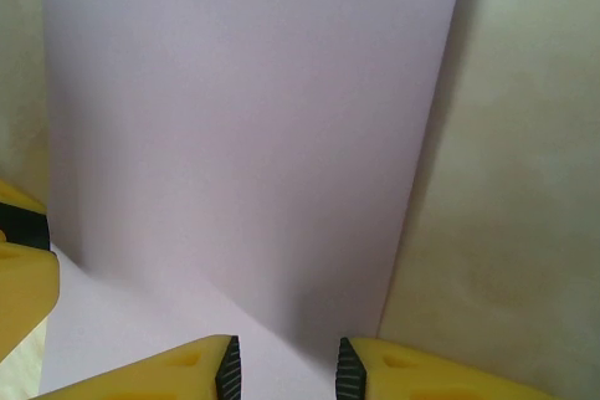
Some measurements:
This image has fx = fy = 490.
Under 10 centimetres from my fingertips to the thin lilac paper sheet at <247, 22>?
yep
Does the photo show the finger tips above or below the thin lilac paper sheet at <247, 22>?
below
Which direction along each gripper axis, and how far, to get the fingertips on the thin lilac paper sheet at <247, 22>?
left: 0.8 centimetres, then up: 5.8 centimetres, then forward: 2.5 centimetres
